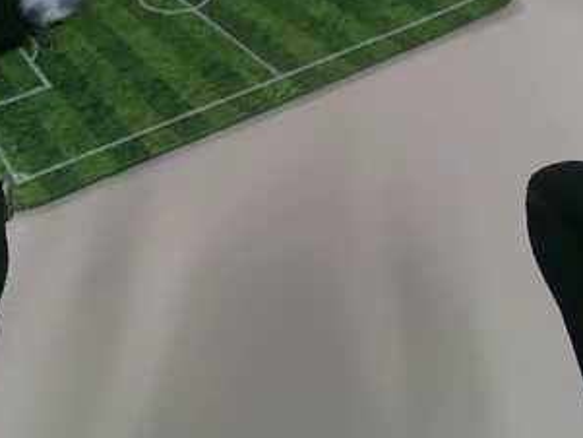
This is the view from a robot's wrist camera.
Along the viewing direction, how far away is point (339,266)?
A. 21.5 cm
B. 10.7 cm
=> A
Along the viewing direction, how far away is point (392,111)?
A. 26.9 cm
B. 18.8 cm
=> A
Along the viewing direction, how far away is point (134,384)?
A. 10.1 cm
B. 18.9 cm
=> B
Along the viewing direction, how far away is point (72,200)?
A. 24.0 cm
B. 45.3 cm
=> A
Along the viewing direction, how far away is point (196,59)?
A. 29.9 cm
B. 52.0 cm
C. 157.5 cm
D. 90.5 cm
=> A
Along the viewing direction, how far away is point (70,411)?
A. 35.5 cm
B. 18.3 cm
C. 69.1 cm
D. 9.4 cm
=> B
